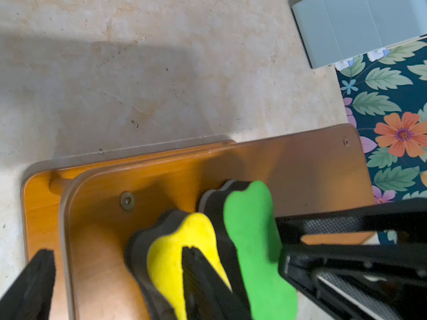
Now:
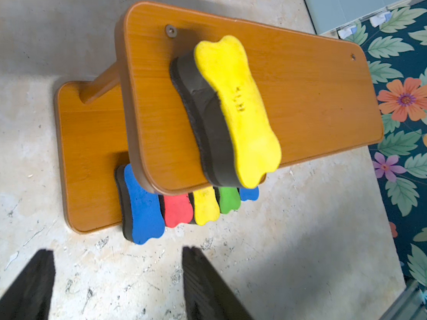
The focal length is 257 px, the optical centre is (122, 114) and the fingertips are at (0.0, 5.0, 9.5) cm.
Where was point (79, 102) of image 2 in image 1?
[49, 193]
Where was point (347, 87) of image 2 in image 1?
[337, 184]
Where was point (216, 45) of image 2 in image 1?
[175, 237]
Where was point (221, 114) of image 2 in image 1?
out of view
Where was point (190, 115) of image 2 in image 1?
[147, 307]
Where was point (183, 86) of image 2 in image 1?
[138, 279]
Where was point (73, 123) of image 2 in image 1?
[40, 220]
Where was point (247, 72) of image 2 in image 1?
[214, 260]
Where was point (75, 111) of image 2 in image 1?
[43, 205]
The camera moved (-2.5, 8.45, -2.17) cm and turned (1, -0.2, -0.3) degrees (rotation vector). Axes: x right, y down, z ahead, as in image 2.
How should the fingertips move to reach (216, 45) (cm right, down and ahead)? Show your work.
In image 1: (175, 237)
Lens distortion: small
Corrected for the turn = (175, 237) rotated by (-1, 0.2, 0.3) degrees = (176, 243)
Parallax in y = 243 − 45 = 198 px
Pixels from centre = 243 − 114 = 129 px
Depth = (focal length × move down − pixels from centre × move ahead) / parallax = (257 × 8.45 − 129 × (-2.17)) / 198 = (2171.65 − (-279.93)) / 198 = 2451.58 / 198 = 12.4 cm
Right of the camera ≈ 4.5 cm
Down from the camera ≈ -3.1 cm
From the fingertips = (right, down, depth) − fingertips = (4.5, -3.1, 12.4) − (0.0, 5.0, 9.5) = (4.5, -8.1, 2.9) cm
Between the fingers? no
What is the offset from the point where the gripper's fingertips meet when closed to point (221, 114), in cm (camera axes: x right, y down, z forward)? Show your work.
In image 1: out of view, so can't triangulate
Depth ≈ 12.4 cm
Right of the camera = (x − centre x) × depth / focal length = (221 − 122) × 12.4 / 257 = 4.8 cm
Down from the camera = (y − centre y) × depth / focal length = (114 − 114) × 12.4 / 257 = 0.0 cm
From the fingertips = (right, down, depth) − fingertips = (4.8, 0.0, 12.4) − (0.0, 5.0, 9.5) = (4.8, -5.0, 2.9) cm
Between the fingers? no
